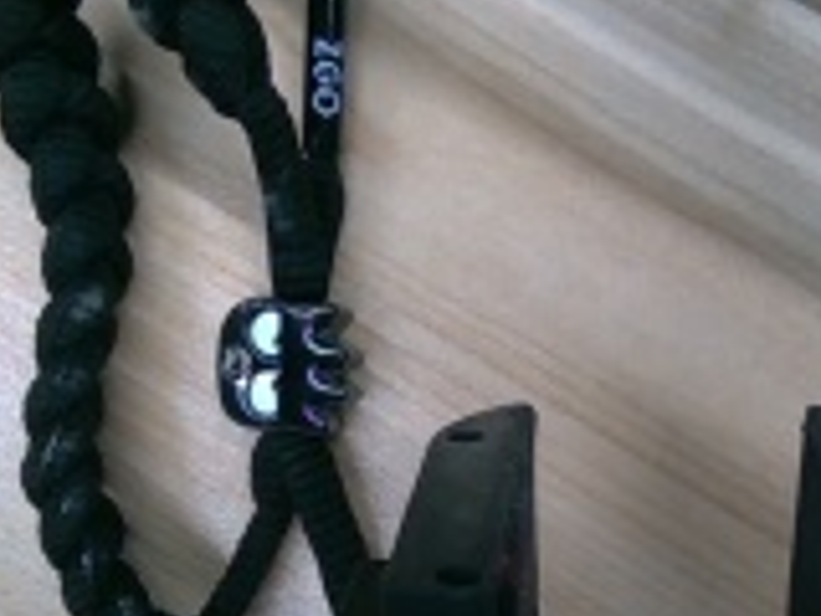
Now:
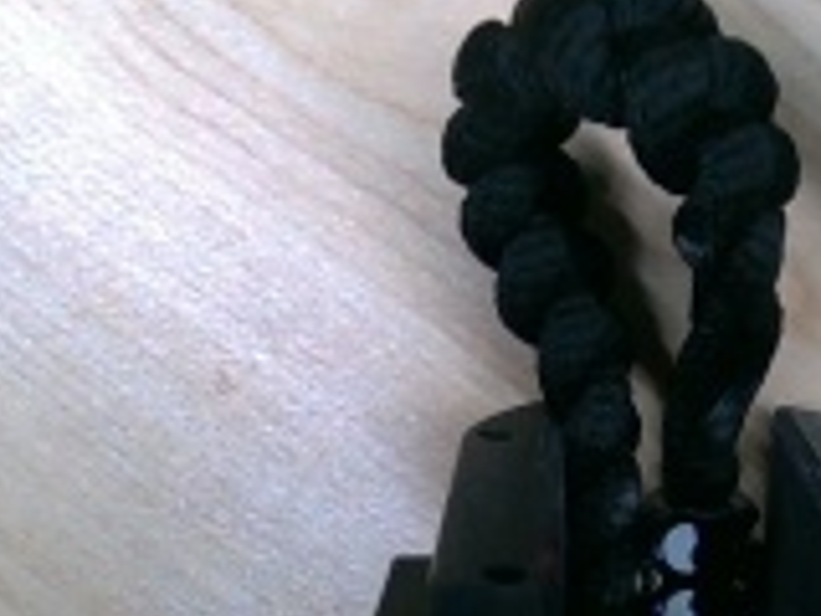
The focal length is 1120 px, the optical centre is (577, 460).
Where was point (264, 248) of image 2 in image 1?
out of view
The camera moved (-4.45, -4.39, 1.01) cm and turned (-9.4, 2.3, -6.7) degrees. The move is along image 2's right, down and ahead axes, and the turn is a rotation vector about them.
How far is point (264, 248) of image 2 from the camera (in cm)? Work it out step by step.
Same point in image 1: out of view, so can't triangulate
Estimated depth: about 10.4 cm
